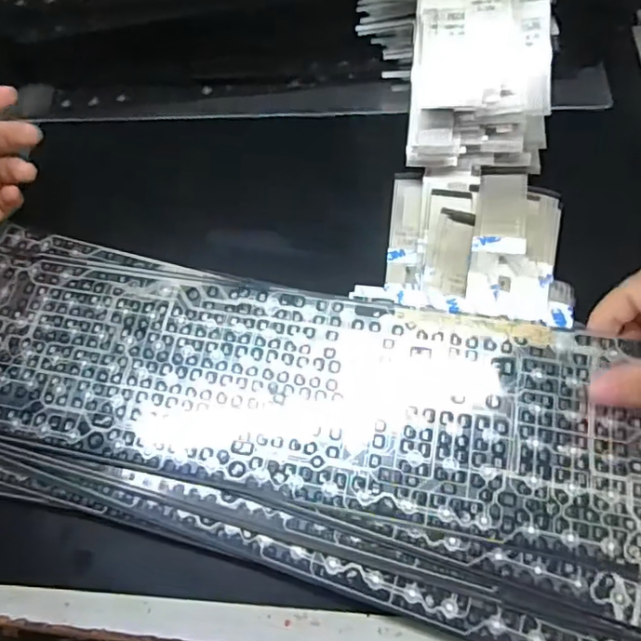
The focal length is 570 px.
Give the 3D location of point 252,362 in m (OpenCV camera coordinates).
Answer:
(-0.041, 0.025, 0.340)

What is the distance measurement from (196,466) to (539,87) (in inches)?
11.80

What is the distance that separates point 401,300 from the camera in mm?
346

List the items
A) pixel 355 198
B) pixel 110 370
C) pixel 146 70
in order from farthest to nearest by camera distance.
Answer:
pixel 355 198 → pixel 146 70 → pixel 110 370

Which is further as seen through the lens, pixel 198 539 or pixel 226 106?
pixel 226 106

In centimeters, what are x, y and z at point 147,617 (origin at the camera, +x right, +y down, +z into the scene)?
(-9.5, 16.3, 30.8)

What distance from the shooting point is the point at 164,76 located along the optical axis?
1.484ft

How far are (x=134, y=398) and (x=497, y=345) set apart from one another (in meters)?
0.213

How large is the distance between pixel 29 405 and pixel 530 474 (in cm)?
29.0

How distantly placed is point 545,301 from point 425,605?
178 millimetres

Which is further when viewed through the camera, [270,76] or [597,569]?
[270,76]

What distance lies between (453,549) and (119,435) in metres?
0.194

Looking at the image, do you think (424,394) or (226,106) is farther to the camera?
(226,106)

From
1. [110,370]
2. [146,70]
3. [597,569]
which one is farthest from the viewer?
[146,70]

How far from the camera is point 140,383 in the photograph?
0.337m

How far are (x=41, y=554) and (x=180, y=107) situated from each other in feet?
1.148

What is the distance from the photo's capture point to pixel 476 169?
388 millimetres

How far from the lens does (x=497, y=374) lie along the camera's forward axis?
0.325m

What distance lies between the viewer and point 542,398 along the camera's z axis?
1.051 ft

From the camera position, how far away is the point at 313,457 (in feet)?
1.034

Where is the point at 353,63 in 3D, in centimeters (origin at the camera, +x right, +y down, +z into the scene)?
(2.5, -20.3, 45.0)

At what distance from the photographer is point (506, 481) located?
30.5cm

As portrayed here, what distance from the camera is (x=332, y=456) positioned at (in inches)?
12.40
